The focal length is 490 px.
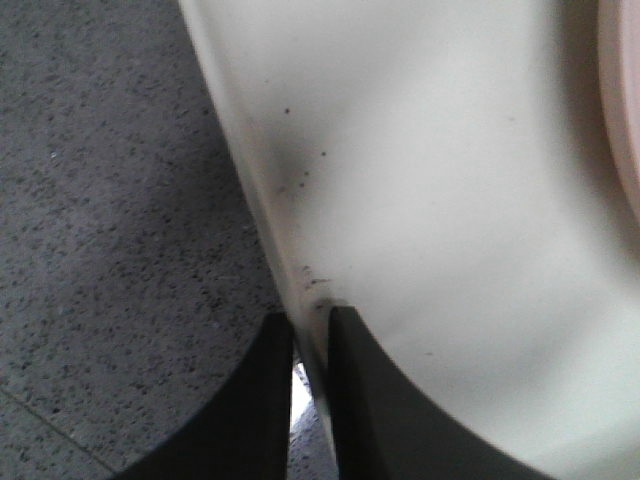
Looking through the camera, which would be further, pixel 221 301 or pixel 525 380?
pixel 221 301

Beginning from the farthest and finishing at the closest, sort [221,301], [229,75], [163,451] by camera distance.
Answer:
[221,301] → [229,75] → [163,451]

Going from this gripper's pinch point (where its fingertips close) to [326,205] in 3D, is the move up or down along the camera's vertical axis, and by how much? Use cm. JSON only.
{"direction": "up", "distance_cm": 3.3}

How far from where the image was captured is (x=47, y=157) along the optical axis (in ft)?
0.758

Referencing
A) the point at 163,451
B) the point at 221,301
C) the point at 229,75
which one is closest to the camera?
the point at 163,451

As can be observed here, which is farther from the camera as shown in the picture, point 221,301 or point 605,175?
point 221,301

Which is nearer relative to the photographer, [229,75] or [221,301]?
[229,75]

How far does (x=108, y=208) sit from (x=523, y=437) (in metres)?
0.191

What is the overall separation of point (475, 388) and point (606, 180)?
6.7 centimetres

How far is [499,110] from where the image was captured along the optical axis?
12.9 centimetres

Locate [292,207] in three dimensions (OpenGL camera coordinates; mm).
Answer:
(-5, 2, -128)

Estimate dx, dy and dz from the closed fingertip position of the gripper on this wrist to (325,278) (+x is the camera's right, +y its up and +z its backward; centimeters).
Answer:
(0.4, 1.4, -1.0)

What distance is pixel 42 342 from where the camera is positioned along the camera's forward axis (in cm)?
22.4

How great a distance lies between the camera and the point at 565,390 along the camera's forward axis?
0.464ft

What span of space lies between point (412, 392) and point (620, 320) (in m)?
0.092

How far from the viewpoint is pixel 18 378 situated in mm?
221

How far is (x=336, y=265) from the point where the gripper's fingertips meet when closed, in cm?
2.1

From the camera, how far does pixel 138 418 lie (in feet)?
0.733

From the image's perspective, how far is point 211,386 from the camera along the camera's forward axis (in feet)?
0.742

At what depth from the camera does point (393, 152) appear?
0.128 metres

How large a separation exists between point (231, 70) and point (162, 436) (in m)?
0.175

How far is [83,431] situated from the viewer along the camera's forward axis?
0.222 meters

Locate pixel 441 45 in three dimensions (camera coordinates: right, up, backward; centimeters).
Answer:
(3.3, 4.3, -12.5)

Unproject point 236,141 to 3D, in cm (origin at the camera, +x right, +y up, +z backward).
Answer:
(-1.9, 2.0, -13.0)

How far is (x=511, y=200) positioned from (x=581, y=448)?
7.7 centimetres

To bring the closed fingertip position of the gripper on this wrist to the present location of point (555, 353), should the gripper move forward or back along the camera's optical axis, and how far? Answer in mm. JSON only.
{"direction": "forward", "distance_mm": 19}
